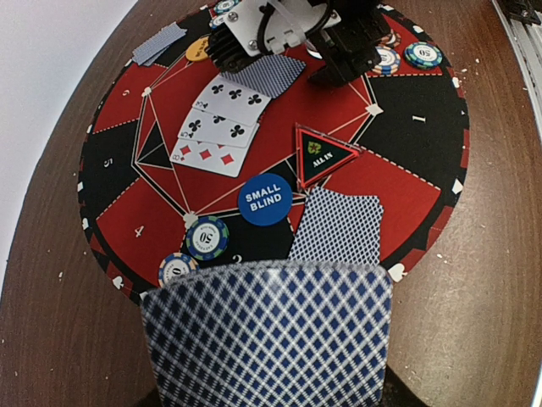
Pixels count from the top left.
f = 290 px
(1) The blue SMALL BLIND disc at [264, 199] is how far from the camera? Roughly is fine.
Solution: approx. 10 in
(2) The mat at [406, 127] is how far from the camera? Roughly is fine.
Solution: approx. 10 in
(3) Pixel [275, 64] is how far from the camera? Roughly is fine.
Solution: approx. 12 in
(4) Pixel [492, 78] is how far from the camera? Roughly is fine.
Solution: approx. 10 in
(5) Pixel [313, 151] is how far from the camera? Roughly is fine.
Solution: approx. 10 in
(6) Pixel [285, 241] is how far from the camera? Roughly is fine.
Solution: approx. 9 in
